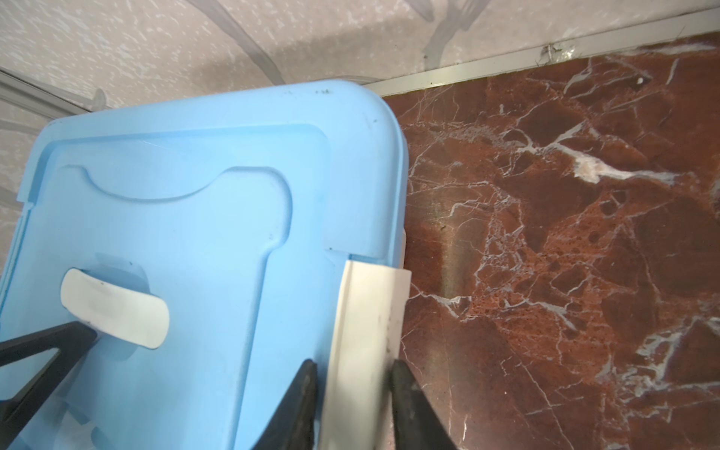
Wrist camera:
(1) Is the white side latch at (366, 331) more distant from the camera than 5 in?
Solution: nope
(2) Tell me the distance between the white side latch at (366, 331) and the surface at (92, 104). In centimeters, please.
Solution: 61.8 cm
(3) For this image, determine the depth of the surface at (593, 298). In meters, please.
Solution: 0.207 m
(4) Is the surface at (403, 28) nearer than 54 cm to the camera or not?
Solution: yep
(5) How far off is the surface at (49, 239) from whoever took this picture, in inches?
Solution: 7.6 in
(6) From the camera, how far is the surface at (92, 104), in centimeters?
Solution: 43.9 cm
